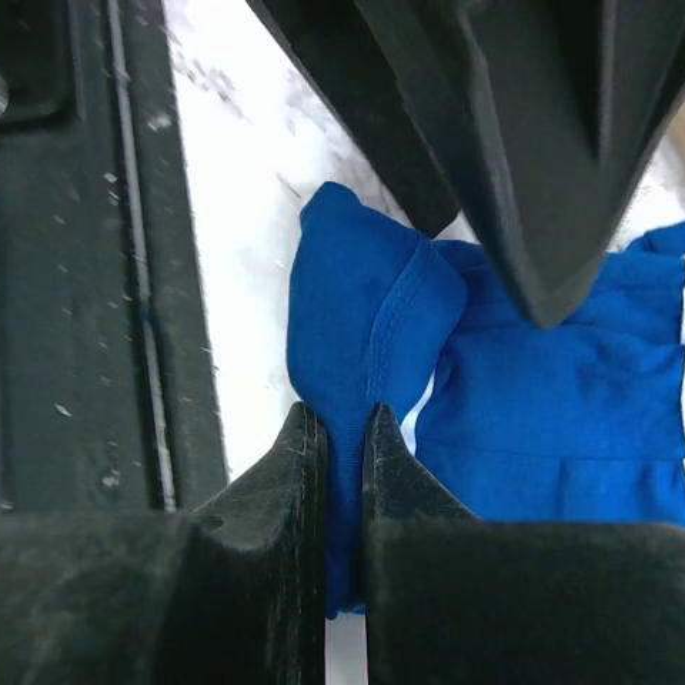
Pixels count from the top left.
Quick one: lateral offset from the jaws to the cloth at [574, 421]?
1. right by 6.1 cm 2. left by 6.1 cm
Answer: 1.
